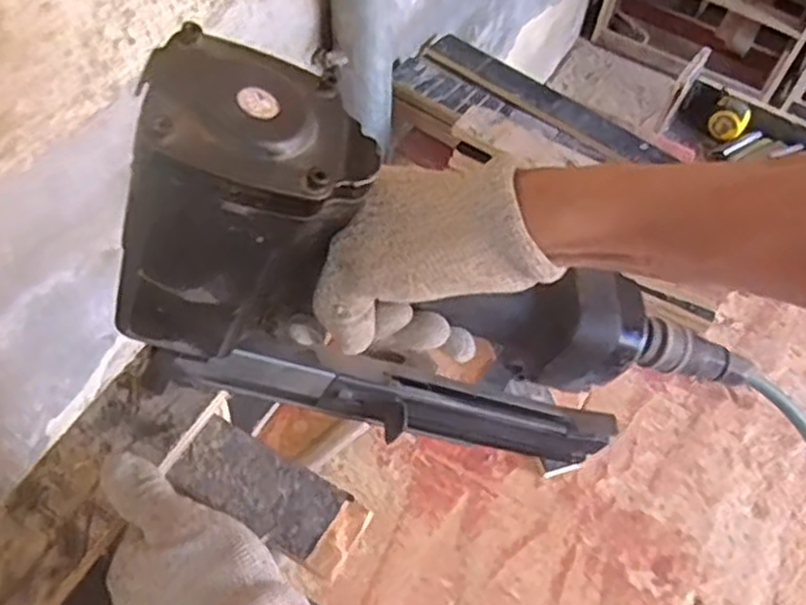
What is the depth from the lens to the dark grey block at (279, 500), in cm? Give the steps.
Edge pixels: (199, 414), (371, 521)
Actual span across the line of sight ≈ 12.0 cm
Span in pixels = sqrt((371 - 199)^2 + (521 - 414)^2) = 203 px
Focal length ≈ 760 px
Distance from the camera = focal length * actual span / span in pixels = 760 * 12.0 / 203 = 44.9 cm
